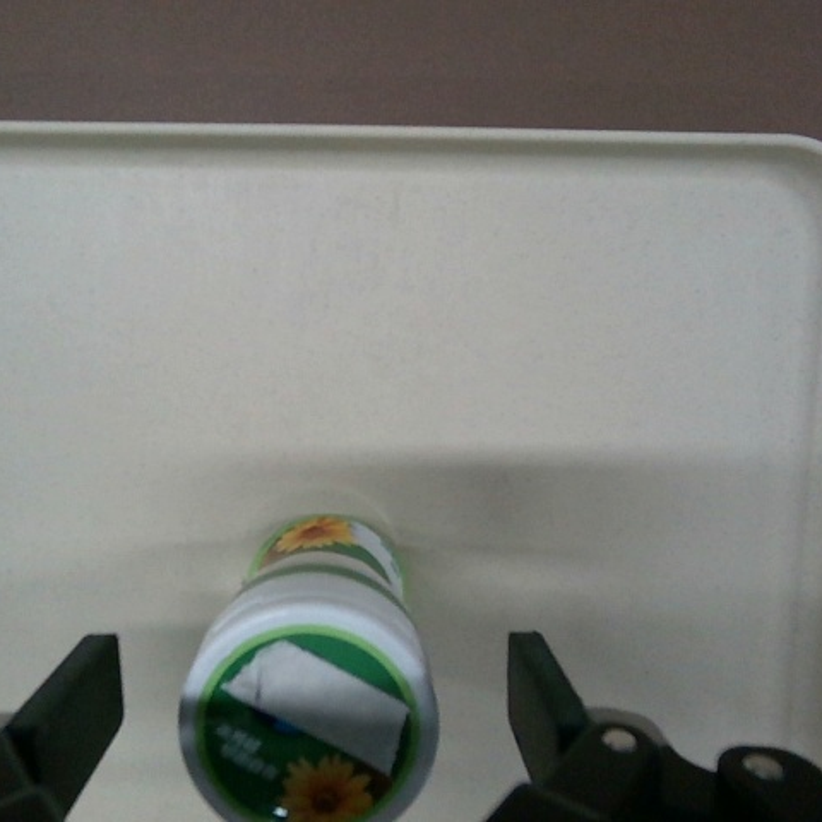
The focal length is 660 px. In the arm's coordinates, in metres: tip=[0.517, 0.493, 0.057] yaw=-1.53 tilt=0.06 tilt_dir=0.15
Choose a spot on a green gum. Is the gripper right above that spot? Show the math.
Green gum: at (314, 692)
Where the gripper would land: (317, 638)
Gap right in the picture ≈ 0.000 m
Gap up in the picture ≈ -0.002 m
Picture right, in the arm's axes = (cos(yaw), sin(yaw)) = (cos(-1.53), sin(-1.53)) = (0.041, -0.999)
Picture up, in the arm's axes = (-sin(yaw), cos(yaw)) = (0.999, 0.041)
Move = gap right · picture right + gap up · picture up = 0.000 · (0.041, -0.999) + (-0.002) · (0.999, 0.041) = (-0.002, 0.000) m
Target = tip + move = (0.517, 0.493) + (-0.002, 0.000) = (0.515, 0.493) m
Distance to move = √((-0.002)² + 0.000²) = 0.002 m
Lined up (within 0.02 m)? 0.002 < 0.02, so yes
